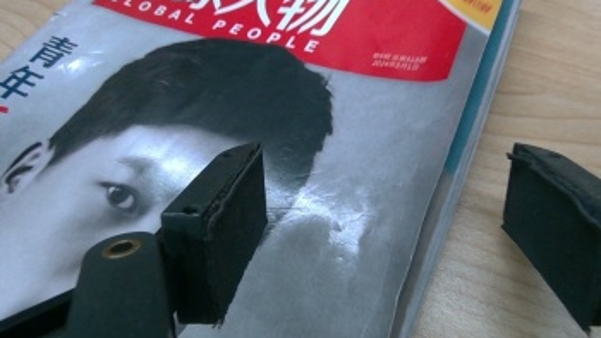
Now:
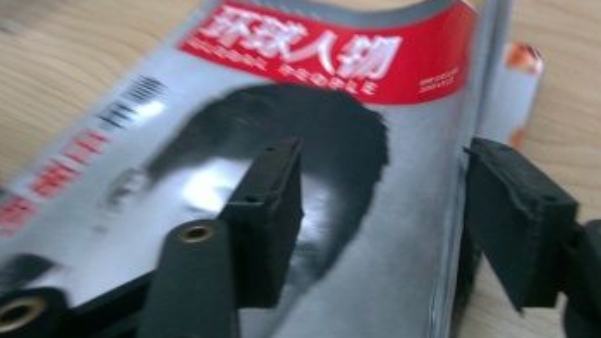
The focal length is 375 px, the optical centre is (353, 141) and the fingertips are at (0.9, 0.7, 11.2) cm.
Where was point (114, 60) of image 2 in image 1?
[23, 21]
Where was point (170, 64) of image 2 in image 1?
[86, 22]
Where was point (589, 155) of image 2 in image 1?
[552, 105]
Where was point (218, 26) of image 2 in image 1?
out of view
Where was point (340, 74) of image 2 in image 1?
[278, 27]
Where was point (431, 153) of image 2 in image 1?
[387, 133]
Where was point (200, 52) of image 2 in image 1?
[120, 7]
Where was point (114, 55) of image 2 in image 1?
[24, 16]
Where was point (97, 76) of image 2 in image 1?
[2, 39]
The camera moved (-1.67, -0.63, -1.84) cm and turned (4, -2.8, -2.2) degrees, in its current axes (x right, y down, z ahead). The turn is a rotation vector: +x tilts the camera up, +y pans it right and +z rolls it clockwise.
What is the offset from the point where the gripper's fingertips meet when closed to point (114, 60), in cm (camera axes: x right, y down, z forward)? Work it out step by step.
In image 1: (23, 21)
Lens distortion: small
Without the rotation = (23, 21) rotated by (-4, 2.8, 2.2) degrees = (64, 42)
Shift in x = 64 - 114 = -50 px
Pixels from centre = 64 - 353 = -289 px
Depth = (focal length * move right - pixels from centre * move ahead) / shift = (375 * (-1.67) - (-289) * (-1.84)) / (-50) = (-626.25 - 531.76) / (-50) = -1158.01 / (-50) = 23.2 cm
Right of the camera ~ -15.0 cm
Down from the camera ~ -5.1 cm
Offset = (right, down, depth) - fingertips = (-15.0, -5.1, 23.2) - (0.9, 0.7, 11.2) = (-15.9, -5.8, 12.0) cm
Between the fingers? no
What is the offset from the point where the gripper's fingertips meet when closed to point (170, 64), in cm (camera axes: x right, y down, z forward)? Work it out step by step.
In image 1: (86, 22)
Lens distortion: small
Without the rotation = (86, 22) rotated by (-4, 2.8, 2.2) degrees = (122, 44)
Shift in x = 122 - 170 = -48 px
Pixels from centre = 122 - 353 = -231 px
Depth = (focal length * move right - pixels from centre * move ahead) / shift = (375 * (-1.67) - (-231) * (-1.84)) / (-48) = (-626.25 - 425.04) / (-48) = -1051.29 / (-48) = 21.9 cm
Right of the camera = (x - centre x) * depth / focal length = (170 - 353) * 21.9 / 375 = -10.7 cm
Down from the camera = (y - centre y) * depth / focal length = (64 - 141) * 21.9 / 375 = -4.5 cm
Offset = (right, down, depth) - fingertips = (-10.7, -4.5, 21.9) - (0.9, 0.7, 11.2) = (-11.6, -5.2, 10.7) cm
Between the fingers? no
